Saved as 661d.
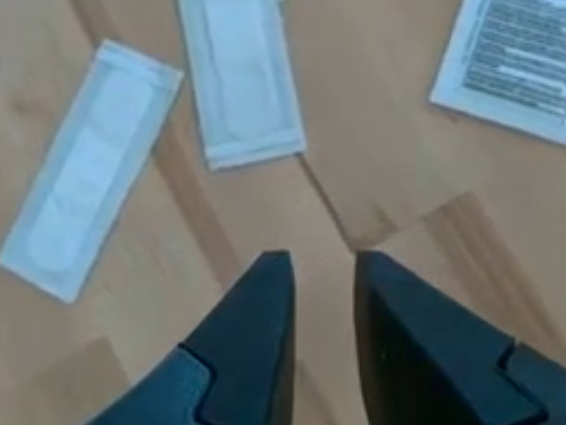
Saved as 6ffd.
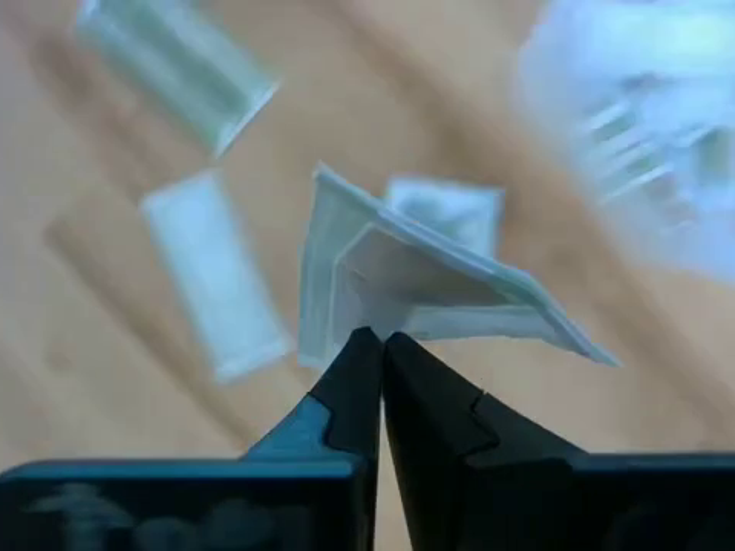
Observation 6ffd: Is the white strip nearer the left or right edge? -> left
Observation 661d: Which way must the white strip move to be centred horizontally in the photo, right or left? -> right
